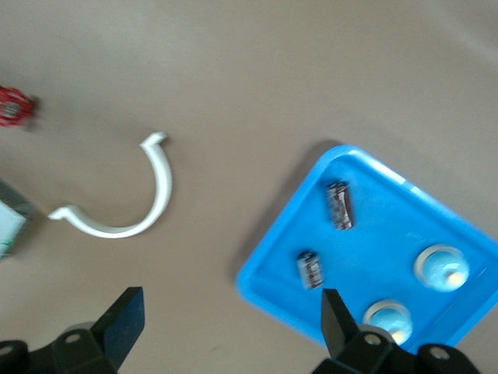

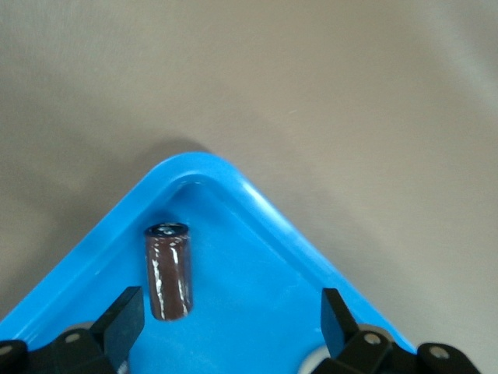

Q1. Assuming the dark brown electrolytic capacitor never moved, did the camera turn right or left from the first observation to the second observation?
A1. right

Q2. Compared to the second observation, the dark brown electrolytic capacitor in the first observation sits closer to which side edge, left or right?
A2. right

